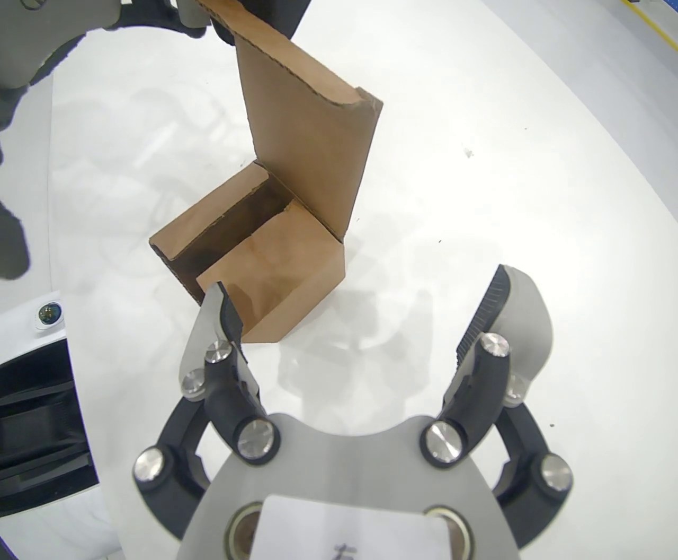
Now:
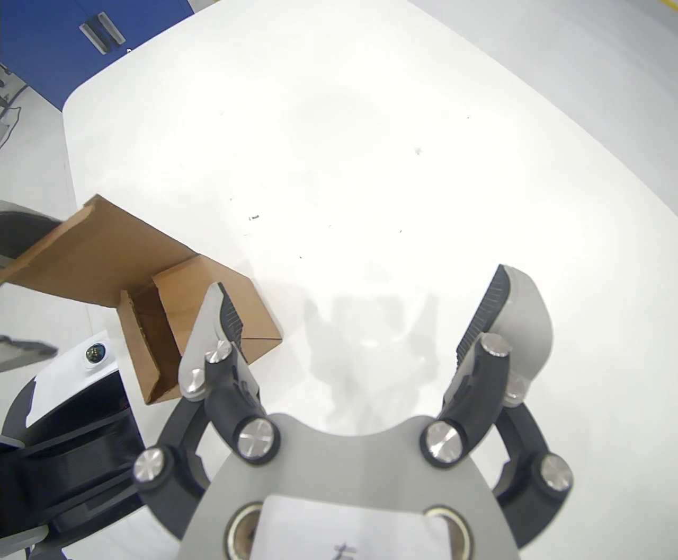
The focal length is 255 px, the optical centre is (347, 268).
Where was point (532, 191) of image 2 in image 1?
[582, 222]
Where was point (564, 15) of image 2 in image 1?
[591, 53]
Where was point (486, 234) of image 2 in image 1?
[531, 261]
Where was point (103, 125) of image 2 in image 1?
[99, 51]
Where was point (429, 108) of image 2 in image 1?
[484, 109]
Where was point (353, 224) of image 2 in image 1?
[384, 222]
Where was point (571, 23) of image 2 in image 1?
[597, 63]
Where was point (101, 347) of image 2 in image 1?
[57, 307]
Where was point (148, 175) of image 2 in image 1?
[142, 118]
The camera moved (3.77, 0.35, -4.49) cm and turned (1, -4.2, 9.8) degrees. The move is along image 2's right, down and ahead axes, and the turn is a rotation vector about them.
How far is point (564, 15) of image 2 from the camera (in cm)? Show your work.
In image 1: (591, 53)
Lens distortion: too large to triangulate
Depth ≈ 133.8 cm
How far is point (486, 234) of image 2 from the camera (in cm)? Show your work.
In image 1: (531, 261)
Lens distortion: small
Corrected for the turn = (531, 261) rotated by (-1, 4.2, -9.8) degrees = (557, 231)
Shift in x = 557 - 486 = 71 px
Pixels from centre = 557 - 347 = 210 px
Depth = (focal length * move right - pixels from centre * move ahead) / shift = (255 * 3.77 - 210 * (-4.49)) / 71 = (961.35 - (-942.9)) / 71 = 1904.25 / 71 = 26.8 cm
